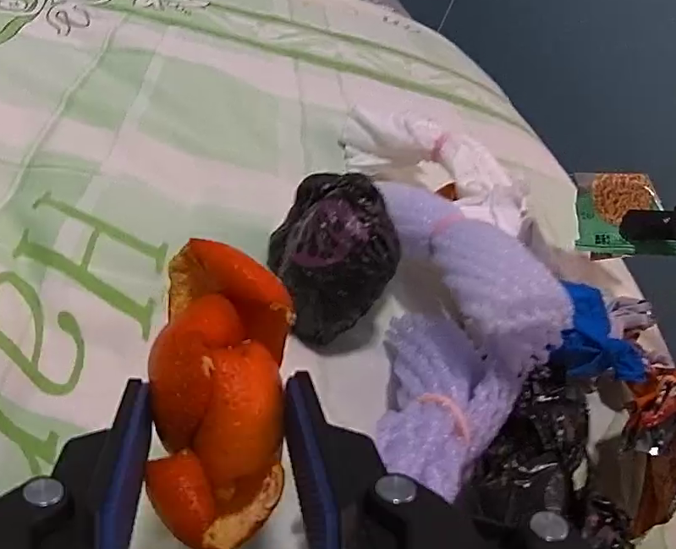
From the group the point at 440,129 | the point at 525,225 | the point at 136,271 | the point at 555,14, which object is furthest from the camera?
the point at 555,14

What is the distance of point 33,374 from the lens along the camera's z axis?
0.552 ft

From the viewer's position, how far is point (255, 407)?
0.104 metres

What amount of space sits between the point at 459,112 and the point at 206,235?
35.0 cm

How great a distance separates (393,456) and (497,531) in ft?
0.279

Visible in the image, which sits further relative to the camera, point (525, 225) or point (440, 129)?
point (440, 129)

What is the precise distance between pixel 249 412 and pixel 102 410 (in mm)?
101

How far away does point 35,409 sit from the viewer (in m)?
0.159

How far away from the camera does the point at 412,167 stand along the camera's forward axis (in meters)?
0.403

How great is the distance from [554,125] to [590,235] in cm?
90.5

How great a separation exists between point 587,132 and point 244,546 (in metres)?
1.101

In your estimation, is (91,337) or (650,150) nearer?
(91,337)

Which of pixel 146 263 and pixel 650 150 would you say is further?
pixel 650 150

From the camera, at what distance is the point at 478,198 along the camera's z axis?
0.315 metres

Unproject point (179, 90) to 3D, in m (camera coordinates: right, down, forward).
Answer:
(-0.114, -0.139, 0.357)

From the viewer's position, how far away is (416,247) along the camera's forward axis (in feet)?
0.839

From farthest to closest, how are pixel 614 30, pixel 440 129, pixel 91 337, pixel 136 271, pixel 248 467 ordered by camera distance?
pixel 614 30
pixel 440 129
pixel 136 271
pixel 91 337
pixel 248 467

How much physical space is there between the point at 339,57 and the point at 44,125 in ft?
1.088

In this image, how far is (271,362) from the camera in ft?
0.376

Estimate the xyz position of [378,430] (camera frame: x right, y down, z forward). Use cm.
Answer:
(1.5, 5.2, 16.9)

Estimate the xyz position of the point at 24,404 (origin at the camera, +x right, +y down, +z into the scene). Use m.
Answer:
(-0.110, 0.048, 0.157)

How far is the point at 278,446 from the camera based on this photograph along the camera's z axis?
108 mm

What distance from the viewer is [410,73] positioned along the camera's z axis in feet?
1.775
